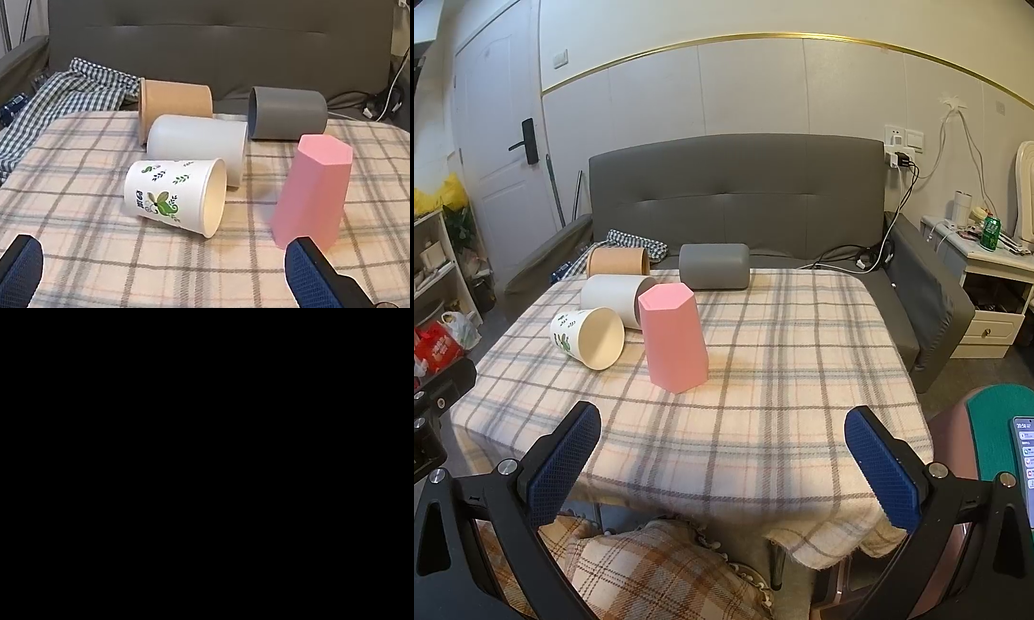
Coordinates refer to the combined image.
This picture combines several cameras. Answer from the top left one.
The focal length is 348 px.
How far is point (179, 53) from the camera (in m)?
1.064
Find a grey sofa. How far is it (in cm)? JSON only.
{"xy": [221, 20], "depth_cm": 100.6}
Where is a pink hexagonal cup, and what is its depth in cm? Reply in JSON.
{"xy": [314, 198], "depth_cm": 26.1}
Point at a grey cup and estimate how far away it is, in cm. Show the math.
Position in the image: (287, 113)
Edges: (286, 141), (288, 88)
Apparent span = sqrt((288 - 286)^2 + (141 - 88)^2) = 53 px
True span ≈ 7.0 cm
Distance from the camera = focal length * true span / apparent span = 348 * 7.0 / 53 = 46.0 cm
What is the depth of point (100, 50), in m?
1.104
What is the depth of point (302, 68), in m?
1.003
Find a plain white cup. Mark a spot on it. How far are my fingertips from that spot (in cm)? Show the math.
Where the fingertips would meet: pixel (162, 236), depth ≈ 13.1 cm
Plain white cup: pixel (199, 147), depth ≈ 34.8 cm
Ahead = object depth - fingertip depth = 34.8 - 13.1 = 21.7 cm
Right of the fingertips ≈ 3.7 cm
Down from the fingertips ≈ -3.4 cm
Straight-line distance = sqrt(ahead^2 + right^2 + down^2) = sqrt(21.7^2 + 3.7^2 + (-3.4)^2) = 22.3 cm
